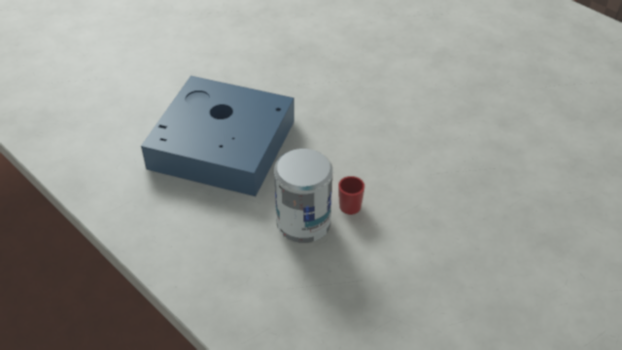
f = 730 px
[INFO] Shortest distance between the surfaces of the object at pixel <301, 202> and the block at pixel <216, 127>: 4.7 cm
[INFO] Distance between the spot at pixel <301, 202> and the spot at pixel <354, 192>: 13.0 cm
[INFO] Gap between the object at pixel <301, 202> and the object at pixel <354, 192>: 1.7 cm
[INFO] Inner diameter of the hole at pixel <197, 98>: 3.7 cm
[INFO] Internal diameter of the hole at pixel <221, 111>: 3.5 cm
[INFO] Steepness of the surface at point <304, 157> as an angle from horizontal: 0 degrees
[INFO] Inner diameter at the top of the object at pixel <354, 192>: 3.1 cm
